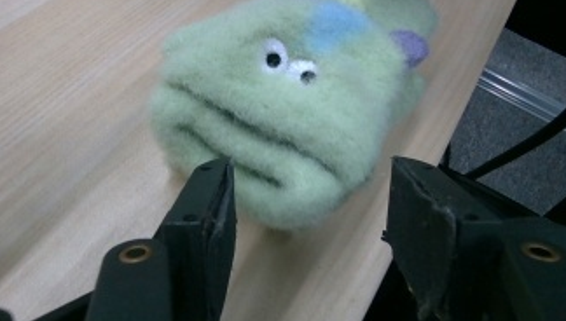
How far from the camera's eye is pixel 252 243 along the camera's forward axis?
13.5 cm

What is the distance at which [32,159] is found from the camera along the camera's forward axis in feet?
0.45

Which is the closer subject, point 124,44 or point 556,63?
point 124,44

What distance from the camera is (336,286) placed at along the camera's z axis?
0.433 ft

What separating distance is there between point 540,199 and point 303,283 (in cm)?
92.2

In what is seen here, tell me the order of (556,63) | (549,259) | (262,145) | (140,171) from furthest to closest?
1. (556,63)
2. (140,171)
3. (262,145)
4. (549,259)

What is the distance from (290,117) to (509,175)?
0.92 m

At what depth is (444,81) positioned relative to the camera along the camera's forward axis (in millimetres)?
188

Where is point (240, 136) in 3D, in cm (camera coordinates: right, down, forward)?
(-1.3, -0.7, 11.8)

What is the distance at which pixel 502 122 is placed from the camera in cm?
88.2

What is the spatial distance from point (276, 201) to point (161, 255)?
55 millimetres

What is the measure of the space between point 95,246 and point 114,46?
92 millimetres

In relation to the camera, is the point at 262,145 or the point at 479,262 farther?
the point at 262,145

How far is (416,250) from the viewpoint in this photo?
8.4 centimetres

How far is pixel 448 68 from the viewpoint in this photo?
193 millimetres

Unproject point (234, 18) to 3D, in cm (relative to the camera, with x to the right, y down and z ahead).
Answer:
(-1.5, -4.3, 11.5)

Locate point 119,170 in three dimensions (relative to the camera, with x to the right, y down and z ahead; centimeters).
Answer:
(-6.1, 0.4, 14.1)

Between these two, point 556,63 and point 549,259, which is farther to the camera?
point 556,63

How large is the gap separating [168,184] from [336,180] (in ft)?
0.21

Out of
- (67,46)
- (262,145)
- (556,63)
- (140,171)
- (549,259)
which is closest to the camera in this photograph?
(549,259)

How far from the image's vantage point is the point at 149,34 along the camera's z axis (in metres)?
0.18

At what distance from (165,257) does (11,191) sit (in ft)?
0.33

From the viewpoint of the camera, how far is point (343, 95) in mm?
113
